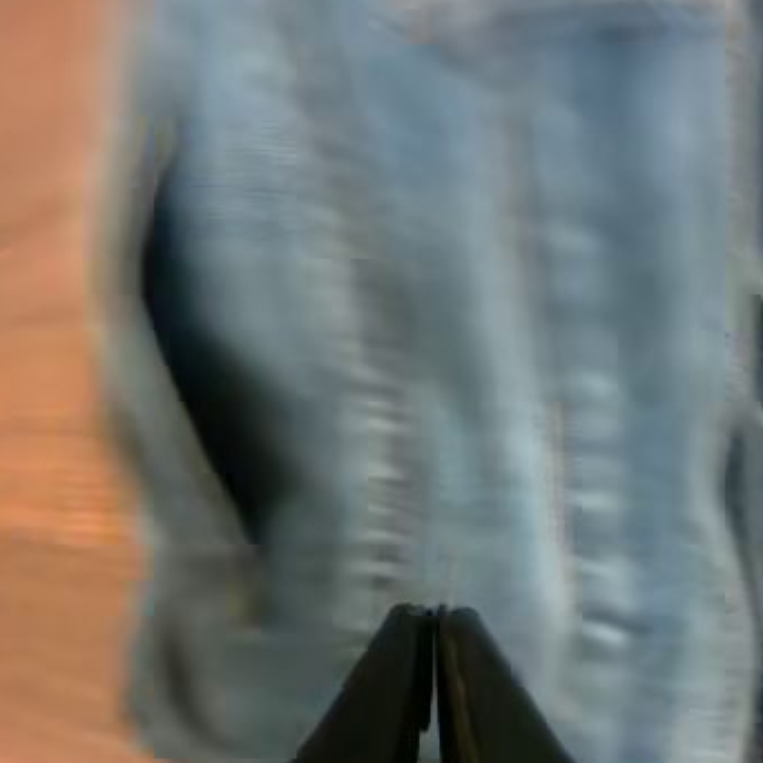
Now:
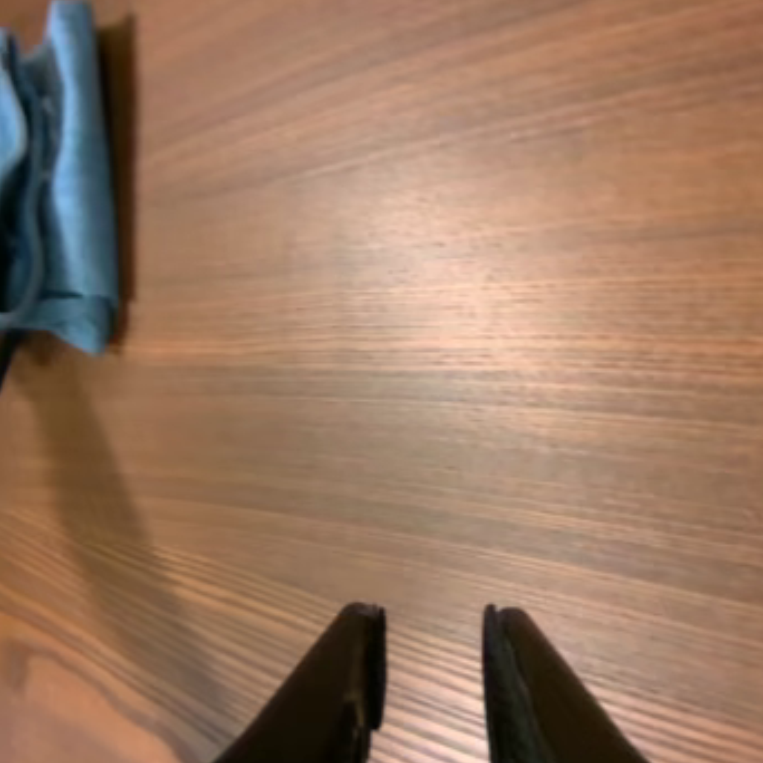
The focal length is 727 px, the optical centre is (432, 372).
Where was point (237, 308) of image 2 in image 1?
[64, 471]
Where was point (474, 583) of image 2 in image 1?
out of view
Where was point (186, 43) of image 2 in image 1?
out of view
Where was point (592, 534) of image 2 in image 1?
out of view
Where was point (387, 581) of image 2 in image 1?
out of view
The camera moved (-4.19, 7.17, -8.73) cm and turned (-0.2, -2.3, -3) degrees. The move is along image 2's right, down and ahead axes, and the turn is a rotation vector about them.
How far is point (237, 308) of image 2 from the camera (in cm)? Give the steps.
In image 1: (64, 471)
Lens distortion: small
Without the rotation = (64, 471) rotated by (0.2, 2.3, 3) degrees = (96, 448)
Shift in x = 96 − 237 = -141 px
Pixels from centre = 96 − 432 = -336 px
Depth = (focal length × move right − pixels from centre × move ahead) ÷ shift = (727 × (-4.19) − (-336) × (-8.73)) ÷ (-141) = (-3046.13 − 2933.28) ÷ (-141) = -5979.41 ÷ (-141) = 42.4 cm
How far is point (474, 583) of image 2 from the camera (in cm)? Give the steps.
In image 1: out of view, so can't triangulate
Depth by eye ≈ 32.6 cm
